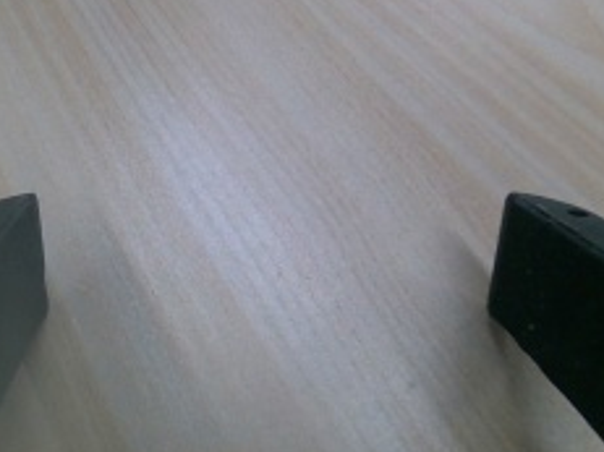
**Does the camera see point column 417, row 393 from a shorter distance than point column 563, row 19? Write 1 for yes and 0 for no.**
1

**Report the depth value at point column 490, row 291. Use a full sentence.**
The camera's distance to point column 490, row 291 comes out to 0.110 m.

**Check which of point column 584, row 254 and point column 215, row 58 is farther from the camera. Answer in a sentence.**
Of point column 584, row 254 and point column 215, row 58, the more remote from the camera is point column 215, row 58.

